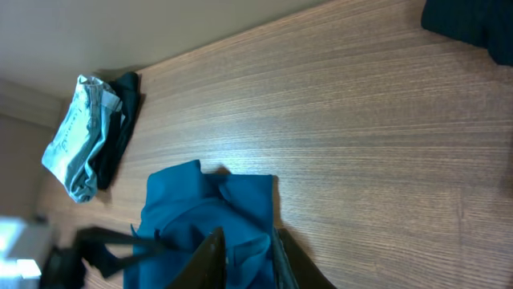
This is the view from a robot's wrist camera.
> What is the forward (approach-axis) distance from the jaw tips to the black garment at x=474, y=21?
It's 21.4 cm.
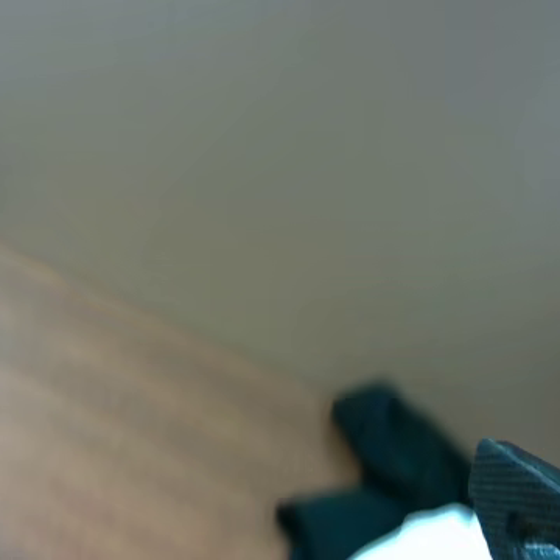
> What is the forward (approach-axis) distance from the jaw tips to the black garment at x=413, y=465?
It's 28.7 cm.
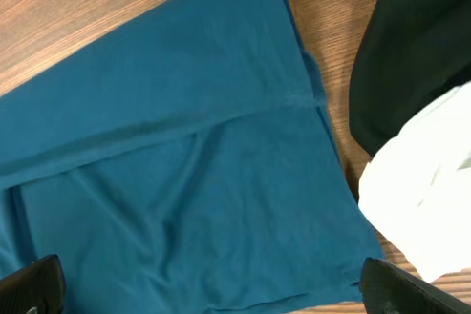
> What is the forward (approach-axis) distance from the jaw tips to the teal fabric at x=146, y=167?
It's 24.8 cm.
